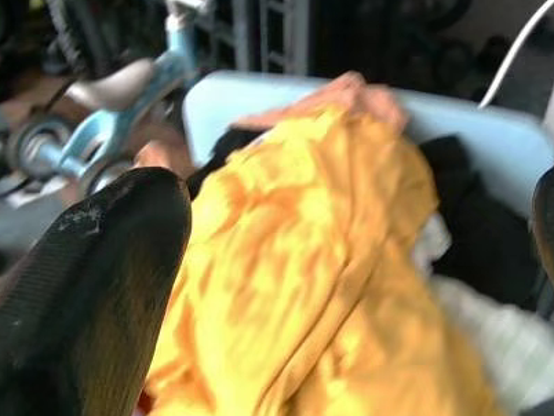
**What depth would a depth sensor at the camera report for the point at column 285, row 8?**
about 124.2 cm

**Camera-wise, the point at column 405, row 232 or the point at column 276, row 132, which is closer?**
the point at column 405, row 232

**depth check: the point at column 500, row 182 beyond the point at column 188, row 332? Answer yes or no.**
yes

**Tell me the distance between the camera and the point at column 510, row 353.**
about 35.1 cm

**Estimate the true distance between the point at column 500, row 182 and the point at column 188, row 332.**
about 32.8 cm

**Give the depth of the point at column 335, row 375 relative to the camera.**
about 30.9 cm

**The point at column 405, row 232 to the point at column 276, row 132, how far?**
about 14.2 cm

